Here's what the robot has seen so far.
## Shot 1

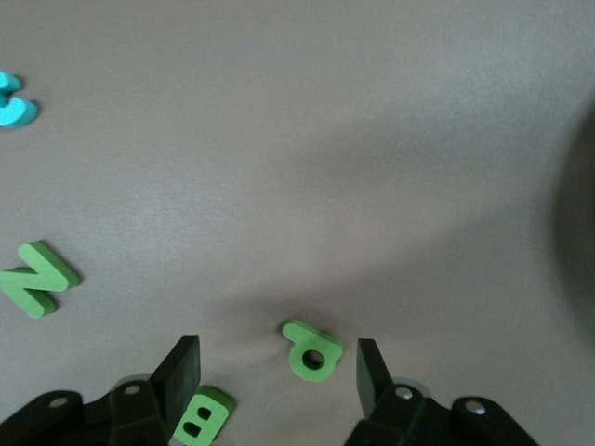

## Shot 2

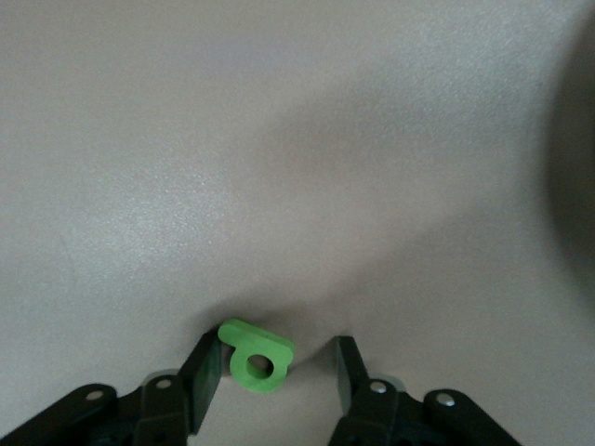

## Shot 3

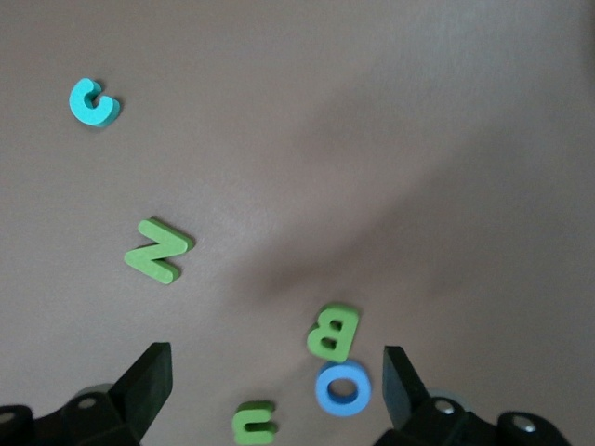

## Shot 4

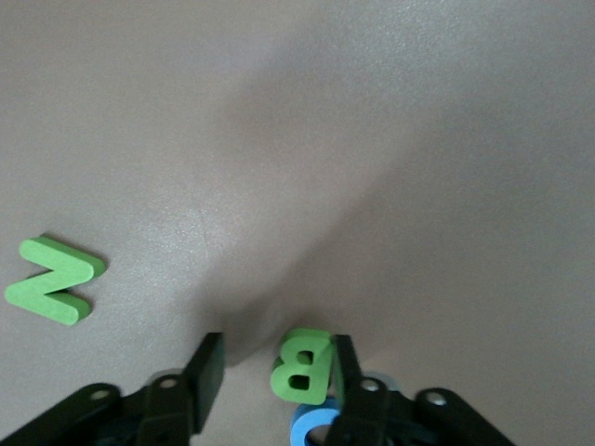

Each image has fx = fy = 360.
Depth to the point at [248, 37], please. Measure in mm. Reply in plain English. Around 142 mm.
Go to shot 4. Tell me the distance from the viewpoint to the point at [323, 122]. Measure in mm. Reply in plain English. Looks like 147 mm.
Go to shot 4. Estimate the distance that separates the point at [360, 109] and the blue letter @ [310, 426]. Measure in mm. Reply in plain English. 138 mm or so.
